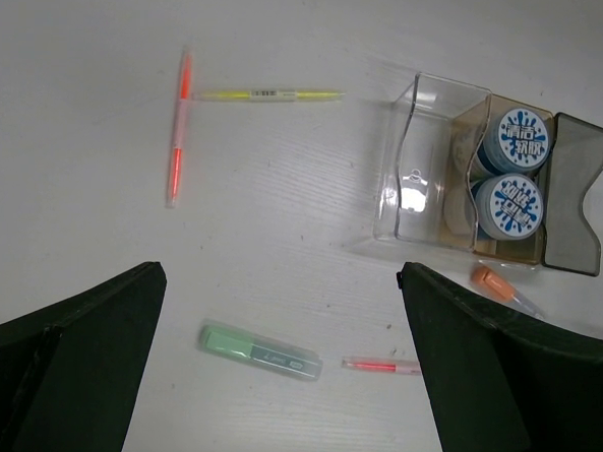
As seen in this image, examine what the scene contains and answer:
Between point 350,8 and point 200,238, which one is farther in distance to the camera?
point 350,8

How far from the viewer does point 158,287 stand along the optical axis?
14.3cm

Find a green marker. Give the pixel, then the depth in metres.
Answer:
(259, 352), 0.379 metres

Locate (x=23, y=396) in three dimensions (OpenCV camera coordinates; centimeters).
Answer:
(-5.3, 3.2, 7.4)

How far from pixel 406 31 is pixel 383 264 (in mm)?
260

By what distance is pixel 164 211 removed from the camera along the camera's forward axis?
14.41 inches

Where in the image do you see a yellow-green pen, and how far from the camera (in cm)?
(266, 97), 39.6 cm

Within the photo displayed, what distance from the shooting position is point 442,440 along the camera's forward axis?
11.2 cm

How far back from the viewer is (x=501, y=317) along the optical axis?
0.298 feet

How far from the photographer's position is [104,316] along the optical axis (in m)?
0.10

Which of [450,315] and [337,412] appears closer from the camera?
[450,315]

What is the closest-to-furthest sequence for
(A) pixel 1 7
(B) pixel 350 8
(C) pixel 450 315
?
(C) pixel 450 315, (A) pixel 1 7, (B) pixel 350 8

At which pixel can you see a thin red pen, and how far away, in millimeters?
(381,366), 413 millimeters

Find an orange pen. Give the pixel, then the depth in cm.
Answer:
(180, 125), 37.1 cm

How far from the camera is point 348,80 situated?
42.1 cm

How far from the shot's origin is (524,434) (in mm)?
71

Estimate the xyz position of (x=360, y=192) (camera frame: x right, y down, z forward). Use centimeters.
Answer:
(6.1, -3.5, 41.8)

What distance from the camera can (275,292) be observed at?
38.9cm

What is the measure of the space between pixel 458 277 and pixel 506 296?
0.06m

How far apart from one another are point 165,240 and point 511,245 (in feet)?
1.10

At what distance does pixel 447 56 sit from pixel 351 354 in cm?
35.0
